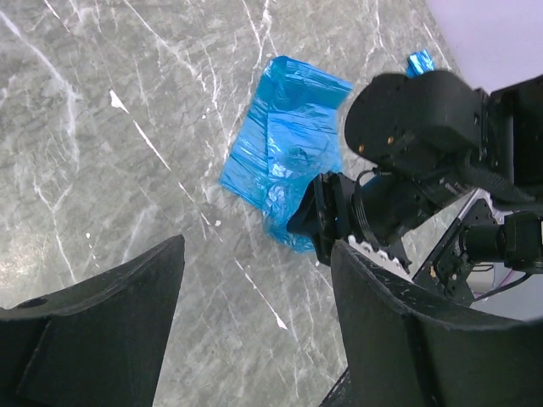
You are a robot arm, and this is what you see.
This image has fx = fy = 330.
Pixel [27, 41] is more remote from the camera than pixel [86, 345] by 23.2 centimeters.
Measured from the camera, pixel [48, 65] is 30.8 centimeters away.
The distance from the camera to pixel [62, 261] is 29.5 centimeters.
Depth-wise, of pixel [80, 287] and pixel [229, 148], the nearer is pixel [80, 287].
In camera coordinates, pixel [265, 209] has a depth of 39.8 centimeters.
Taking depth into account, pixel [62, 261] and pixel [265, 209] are 21.4 centimeters apart.
